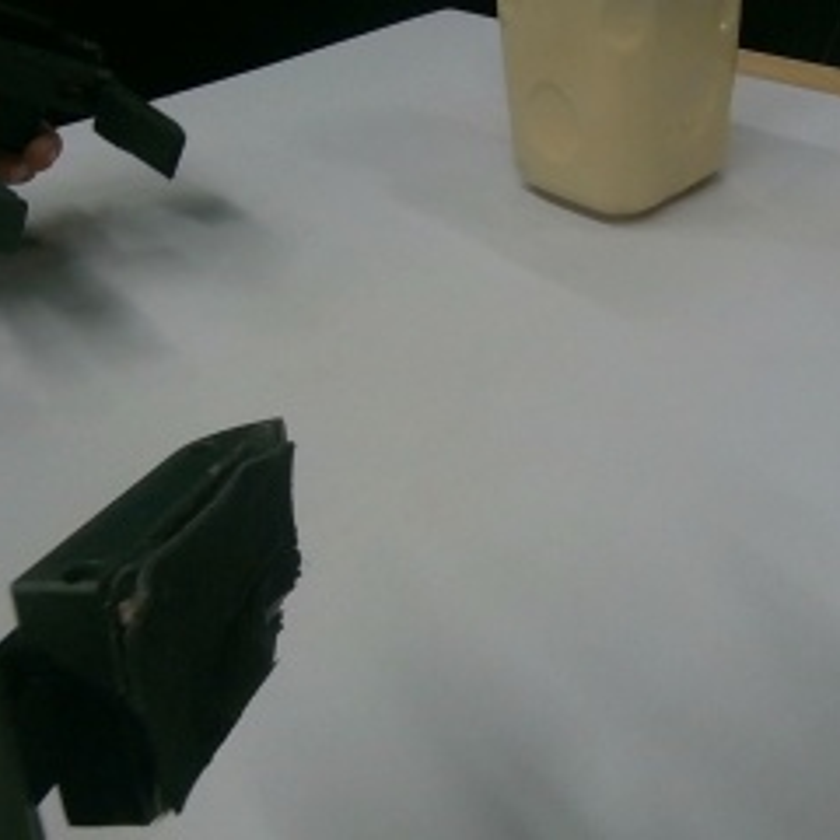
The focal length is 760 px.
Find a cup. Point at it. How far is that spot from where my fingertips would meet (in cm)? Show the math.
Where the fingertips would meet: at (593, 477), depth ≈ 11.2 cm
Cup: at (617, 92), depth ≈ 29.5 cm
Forward = object depth − fingertip depth = 29.5 − 11.2 = 18.3 cm
Right of the fingertips ≈ 2.4 cm
Down from the fingertips ≈ -13.6 cm
Distance = √(forward² + right² + down²) = √(18.3² + 2.4² + (-13.6)²) = 22.9 cm
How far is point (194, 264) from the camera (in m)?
0.344
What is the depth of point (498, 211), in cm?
35.5
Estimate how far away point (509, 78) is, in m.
0.333
